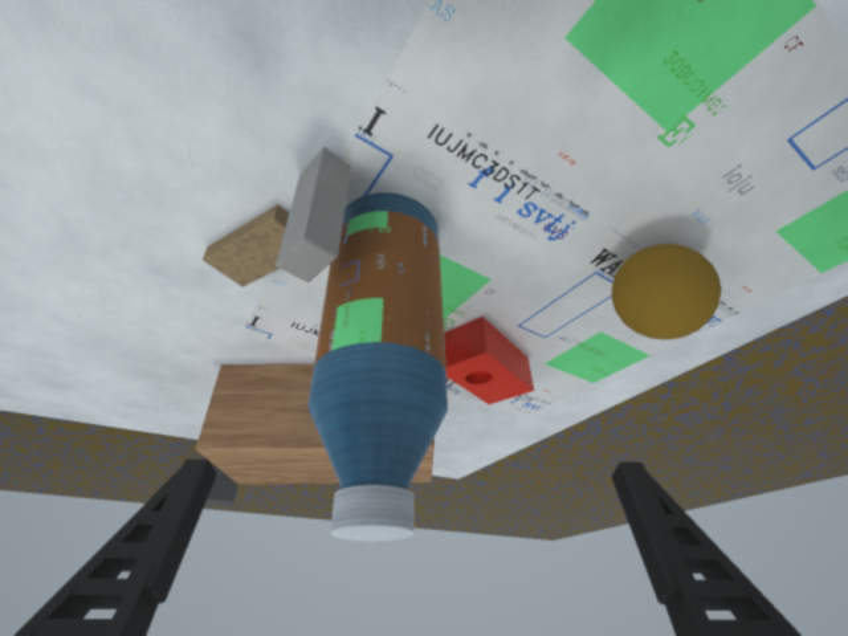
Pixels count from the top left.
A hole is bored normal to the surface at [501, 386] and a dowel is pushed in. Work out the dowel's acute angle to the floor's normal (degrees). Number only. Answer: 0
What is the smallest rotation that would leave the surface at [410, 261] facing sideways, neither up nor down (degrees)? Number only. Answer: 0
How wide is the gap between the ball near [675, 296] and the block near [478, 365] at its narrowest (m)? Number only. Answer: 0.09
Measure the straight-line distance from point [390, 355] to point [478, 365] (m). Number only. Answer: 0.15
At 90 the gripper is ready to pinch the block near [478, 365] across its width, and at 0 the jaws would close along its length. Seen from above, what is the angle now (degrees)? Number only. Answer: 52
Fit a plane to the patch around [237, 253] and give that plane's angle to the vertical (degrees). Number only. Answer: 90
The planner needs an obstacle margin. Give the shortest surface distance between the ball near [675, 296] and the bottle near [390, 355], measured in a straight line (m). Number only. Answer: 0.10
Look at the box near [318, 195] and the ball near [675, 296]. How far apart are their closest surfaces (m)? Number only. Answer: 0.16
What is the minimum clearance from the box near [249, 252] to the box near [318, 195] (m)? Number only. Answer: 0.02
